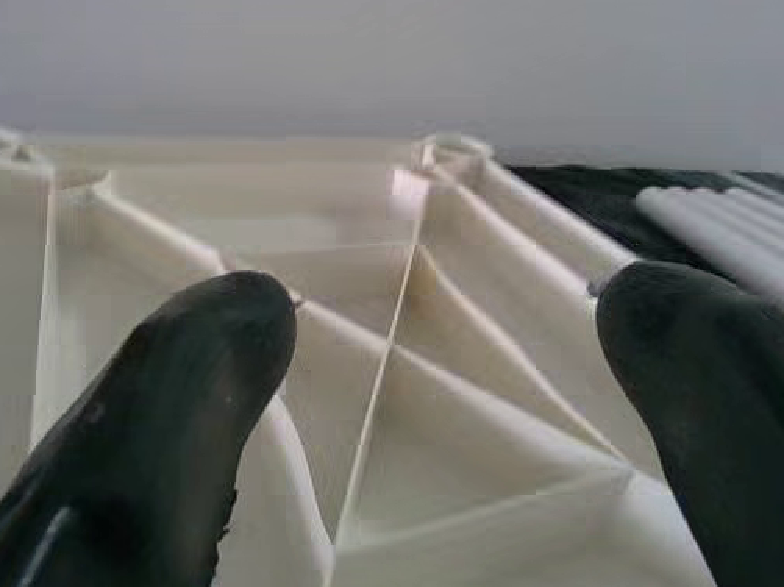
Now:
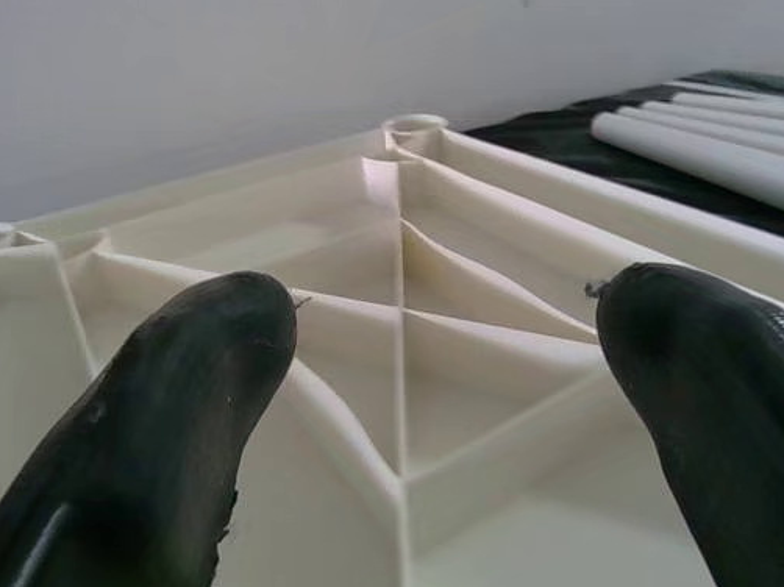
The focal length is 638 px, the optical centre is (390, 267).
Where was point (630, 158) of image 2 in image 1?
[667, 240]
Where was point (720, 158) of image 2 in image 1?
[763, 268]
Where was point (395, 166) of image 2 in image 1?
[427, 184]
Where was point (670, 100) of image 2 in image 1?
[723, 192]
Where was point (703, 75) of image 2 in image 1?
[763, 176]
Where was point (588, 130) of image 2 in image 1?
[631, 199]
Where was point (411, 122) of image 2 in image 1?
[456, 142]
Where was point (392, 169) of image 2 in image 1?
[422, 187]
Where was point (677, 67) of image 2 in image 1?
[734, 159]
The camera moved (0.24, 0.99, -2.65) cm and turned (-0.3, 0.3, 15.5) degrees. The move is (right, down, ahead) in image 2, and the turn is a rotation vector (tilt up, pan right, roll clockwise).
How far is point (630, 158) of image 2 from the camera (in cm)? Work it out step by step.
Match in image 1: (667, 240)
Lens distortion: small
Without the rotation = (667, 240) rotated by (0.3, -0.3, -15.5) degrees = (646, 164)
Shift in x = 646 - 630 = 16 px
Pixels from centre = 646 - 390 = 256 px
Depth = (focal length × move right - pixels from centre × move ahead) / shift = (638 × 0.24 - 256 × (-2.65)) / 16 = (153.12 - (-678.4)) / 16 = 831.52 / 16 = 52.0 cm
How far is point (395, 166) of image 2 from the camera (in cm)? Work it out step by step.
Match in image 1: (427, 184)
Lens distortion: small
Without the rotation = (427, 184) rotated by (0.3, -0.3, -15.5) degrees = (400, 174)
Shift in y = 174 - 166 = 8 px, too small to triangulate
Estimated depth ≈ 44.5 cm
